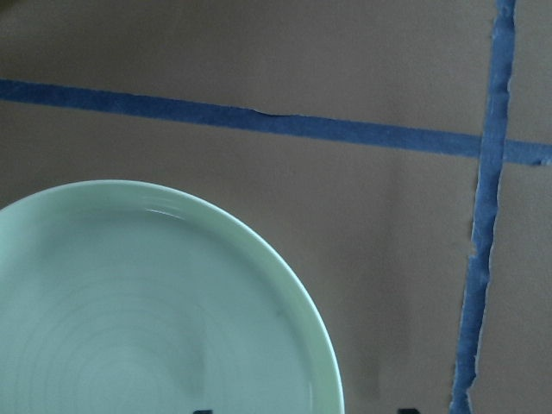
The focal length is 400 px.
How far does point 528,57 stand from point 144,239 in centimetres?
18.5

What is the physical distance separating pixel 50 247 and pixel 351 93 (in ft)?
0.487

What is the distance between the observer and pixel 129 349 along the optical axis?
17.3 centimetres

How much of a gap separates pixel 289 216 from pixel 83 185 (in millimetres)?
89

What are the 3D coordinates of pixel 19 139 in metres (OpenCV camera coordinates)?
(-0.120, -0.033, 0.187)

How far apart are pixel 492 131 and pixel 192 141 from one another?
0.131 metres

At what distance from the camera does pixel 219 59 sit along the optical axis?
18.2 cm

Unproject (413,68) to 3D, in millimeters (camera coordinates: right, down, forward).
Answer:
(60, -62, 176)

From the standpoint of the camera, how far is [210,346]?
171mm

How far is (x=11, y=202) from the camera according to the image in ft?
0.609

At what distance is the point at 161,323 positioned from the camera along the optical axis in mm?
173

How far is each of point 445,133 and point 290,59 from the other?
7.6cm

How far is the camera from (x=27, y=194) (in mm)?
186

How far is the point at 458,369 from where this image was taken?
17.0 cm

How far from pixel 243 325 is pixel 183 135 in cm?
8.8

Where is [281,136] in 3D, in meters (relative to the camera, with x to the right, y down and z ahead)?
(0.002, -0.032, 0.179)

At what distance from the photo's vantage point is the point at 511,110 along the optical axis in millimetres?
173

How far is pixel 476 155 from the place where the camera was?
0.568 ft
